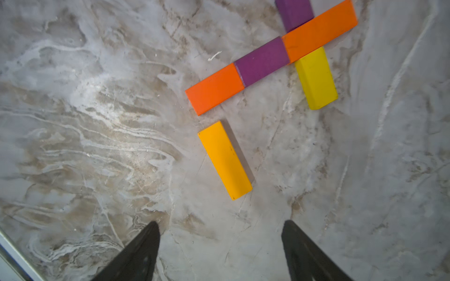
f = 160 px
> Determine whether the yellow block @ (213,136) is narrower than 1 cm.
No
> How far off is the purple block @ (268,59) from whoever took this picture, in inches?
6.9 in
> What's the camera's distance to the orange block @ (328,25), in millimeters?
177 mm
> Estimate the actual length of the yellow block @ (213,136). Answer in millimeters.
89 mm
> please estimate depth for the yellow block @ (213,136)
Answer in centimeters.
18.1 cm
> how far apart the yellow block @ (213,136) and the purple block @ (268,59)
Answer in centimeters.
10.0 cm
